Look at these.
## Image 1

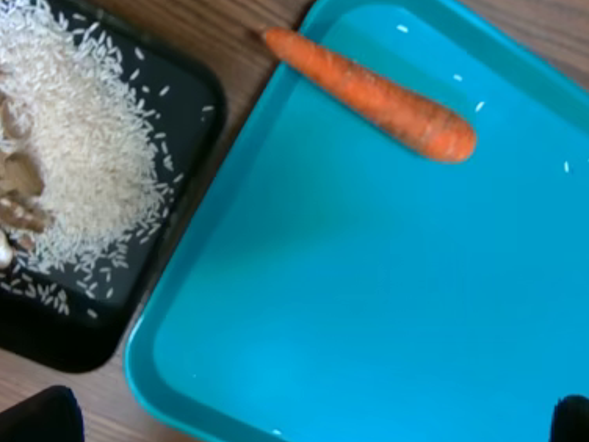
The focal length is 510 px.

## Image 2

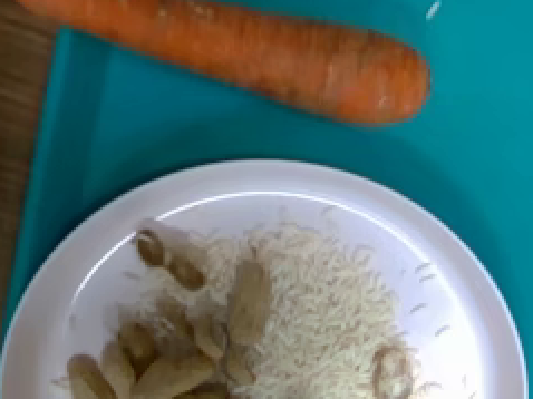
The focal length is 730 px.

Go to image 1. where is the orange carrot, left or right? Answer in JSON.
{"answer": "right"}
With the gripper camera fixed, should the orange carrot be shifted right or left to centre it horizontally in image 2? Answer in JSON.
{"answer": "left"}
